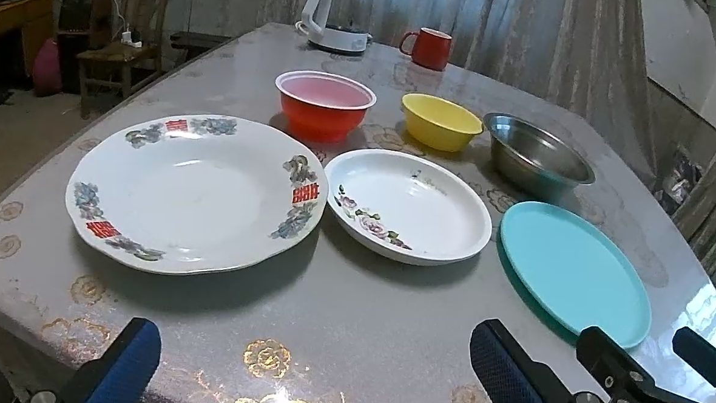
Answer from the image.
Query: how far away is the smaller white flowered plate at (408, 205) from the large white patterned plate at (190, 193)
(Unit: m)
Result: 0.189 m
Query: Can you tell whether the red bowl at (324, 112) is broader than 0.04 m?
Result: yes
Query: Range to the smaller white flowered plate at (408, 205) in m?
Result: 0.327 m
